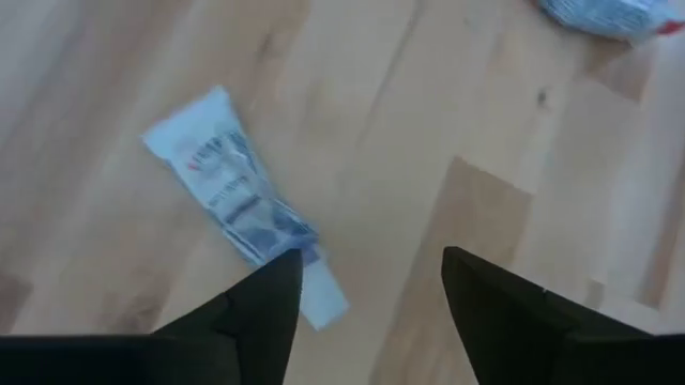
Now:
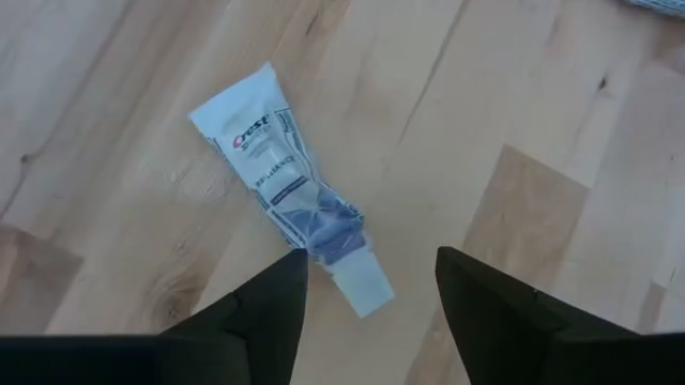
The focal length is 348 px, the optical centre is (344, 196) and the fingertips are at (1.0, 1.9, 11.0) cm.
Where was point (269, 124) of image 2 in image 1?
[221, 145]
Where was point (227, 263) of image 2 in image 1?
[185, 283]
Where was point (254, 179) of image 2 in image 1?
[209, 199]
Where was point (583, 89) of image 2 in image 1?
[525, 104]
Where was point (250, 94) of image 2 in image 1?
[201, 117]
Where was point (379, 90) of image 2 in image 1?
[331, 108]
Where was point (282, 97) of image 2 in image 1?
[234, 118]
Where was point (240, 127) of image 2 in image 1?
[193, 148]
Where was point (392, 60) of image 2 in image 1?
[343, 79]
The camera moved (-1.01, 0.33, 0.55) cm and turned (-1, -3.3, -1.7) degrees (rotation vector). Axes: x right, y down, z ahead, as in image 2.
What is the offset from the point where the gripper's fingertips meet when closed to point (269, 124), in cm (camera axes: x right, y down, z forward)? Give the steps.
In image 1: (221, 145)
Lens distortion: small
Without the rotation = (221, 145) rotated by (1, 3.3, 1.7) degrees = (244, 136)
Parallax in x = 244 - 269 = -25 px
Pixels from centre = 244 - 344 = -100 px
Depth = (focal length * move right - pixels from centre * move ahead) / parallax = (348 * (-1.01) - (-100) * 0.55) / (-25) = (-351.48 - (-55)) / (-25) = -296.48 / (-25) = 11.9 cm
Right of the camera = (x - centre x) * depth / focal length = (269 - 344) * 11.9 / 348 = -2.6 cm
Down from the camera = (y - centre y) * depth / focal length = (124 - 196) * 11.9 / 348 = -2.5 cm
Offset = (right, down, depth) - fingertips = (-2.6, -2.5, 11.9) - (1.0, 1.9, 11.0) = (-3.6, -4.4, 0.9) cm
Between the fingers? no
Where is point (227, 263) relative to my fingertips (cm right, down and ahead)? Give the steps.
In image 1: (185, 283)
Lens distortion: small
Without the rotation = (185, 283) rotated by (1, 3.3, 1.7) degrees = (207, 270)
Parallax in x = 207 - 227 = -20 px
Pixels from centre = 207 - 344 = -137 px
Depth = (focal length * move right - pixels from centre * move ahead) / parallax = (348 * (-1.01) - (-137) * 0.55) / (-20) = (-351.48 - (-75.35)) / (-20) = -276.13 / (-20) = 13.8 cm
Right of the camera = (x - centre x) * depth / focal length = (227 - 344) * 13.8 / 348 = -4.6 cm
Down from the camera = (y - centre y) * depth / focal length = (263 - 196) * 13.8 / 348 = 2.7 cm
Offset = (right, down, depth) - fingertips = (-4.6, 2.7, 13.8) - (1.0, 1.9, 11.0) = (-5.6, 0.8, 2.8) cm
Between the fingers? no
